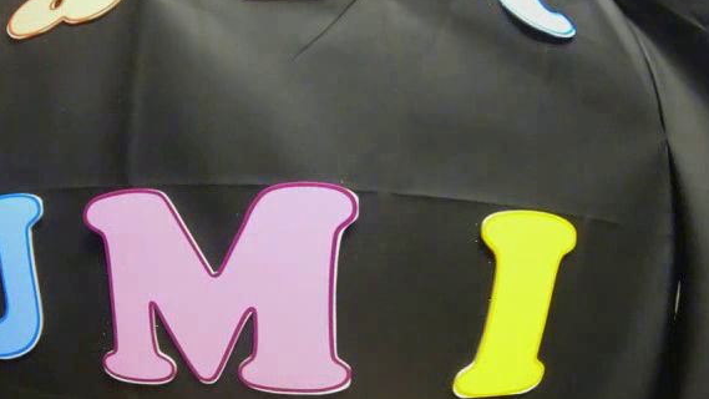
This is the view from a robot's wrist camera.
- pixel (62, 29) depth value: 518 mm
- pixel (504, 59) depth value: 593 mm
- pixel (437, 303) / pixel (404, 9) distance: 525 mm
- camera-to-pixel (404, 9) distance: 582 mm
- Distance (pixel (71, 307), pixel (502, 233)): 696 mm
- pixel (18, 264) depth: 474 mm
